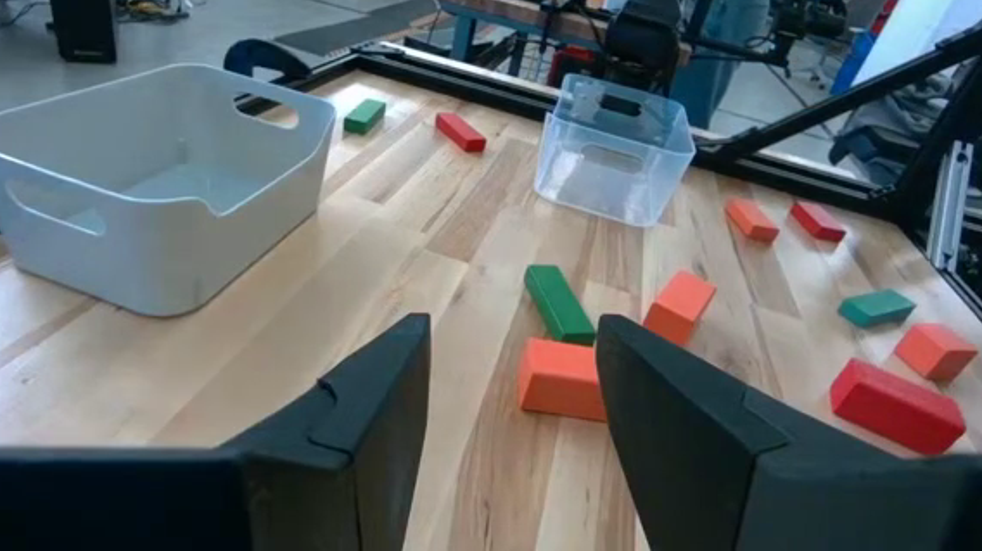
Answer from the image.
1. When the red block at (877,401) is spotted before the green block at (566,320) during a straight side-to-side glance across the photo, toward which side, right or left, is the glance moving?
left
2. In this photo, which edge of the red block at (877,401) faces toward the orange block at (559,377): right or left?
left
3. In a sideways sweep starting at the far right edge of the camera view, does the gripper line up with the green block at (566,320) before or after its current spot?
before
